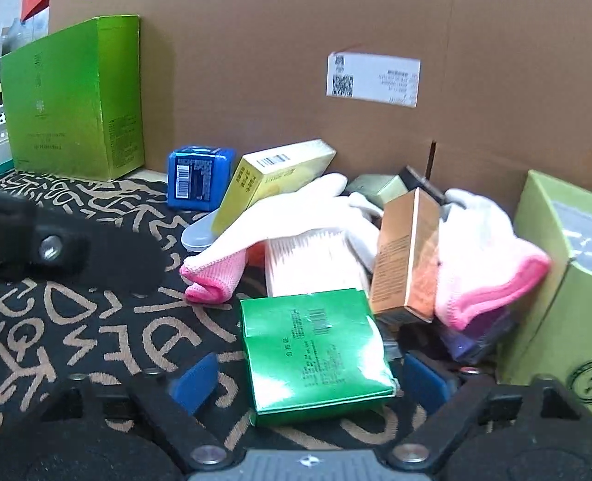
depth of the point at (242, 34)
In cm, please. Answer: Around 29.6 centimetres.
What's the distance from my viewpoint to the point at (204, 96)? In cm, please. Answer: I'd estimate 34.8 centimetres.
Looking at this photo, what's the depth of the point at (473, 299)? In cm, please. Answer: Maybe 14.8 centimetres.
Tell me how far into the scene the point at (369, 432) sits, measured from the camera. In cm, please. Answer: It's 13.4 centimetres away.
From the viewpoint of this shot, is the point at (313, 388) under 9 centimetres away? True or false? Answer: False
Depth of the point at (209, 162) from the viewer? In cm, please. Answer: It's 29.8 centimetres away.
